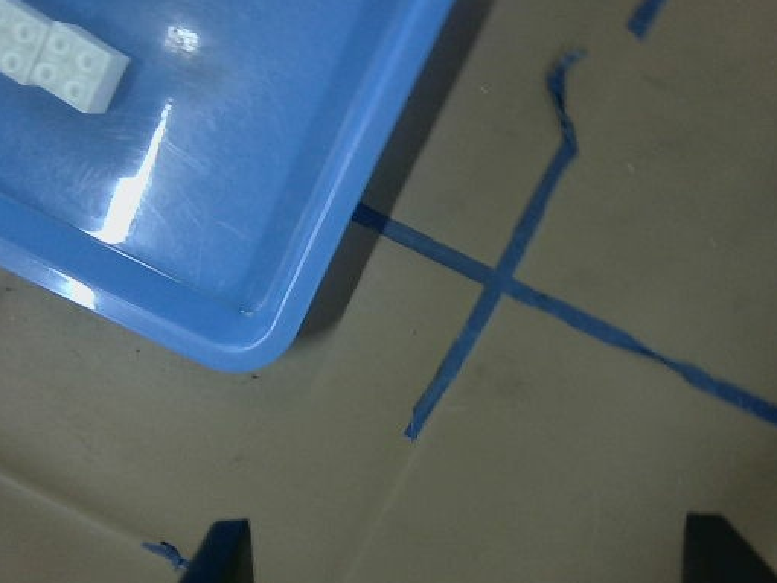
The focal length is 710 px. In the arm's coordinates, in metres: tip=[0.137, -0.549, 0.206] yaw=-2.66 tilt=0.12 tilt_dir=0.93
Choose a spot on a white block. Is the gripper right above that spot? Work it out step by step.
White block: pixel (9, 34)
Spot straight below the gripper: (480, 321)
Error right in the image ≈ -0.224 m
Error up in the image ≈ 0.148 m
Image right, in the arm's axes = (cos(yaw), sin(yaw)) = (cos(-2.66), sin(-2.66)) = (-0.886, -0.463)
Image up, in the arm's axes = (-sin(yaw), cos(yaw)) = (0.463, -0.886)
Move = error right * image right + error up * image up = -0.224 * (-0.886, -0.463) + 0.148 * (0.463, -0.886) = (0.267, -0.027) m
Target = tip + move = (0.137, -0.549) + (0.267, -0.027) = (0.404, -0.576) m
Distance to move = sqrt(0.267^2 + (-0.027)^2) = 0.268 m
Lined up (within 0.02 m)? 0.268 >= 0.02, so no
